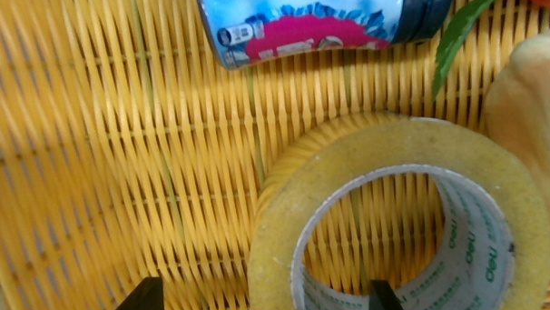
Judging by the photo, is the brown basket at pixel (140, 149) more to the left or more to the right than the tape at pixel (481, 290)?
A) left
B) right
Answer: A
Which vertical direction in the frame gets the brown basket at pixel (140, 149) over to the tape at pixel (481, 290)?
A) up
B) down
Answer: B
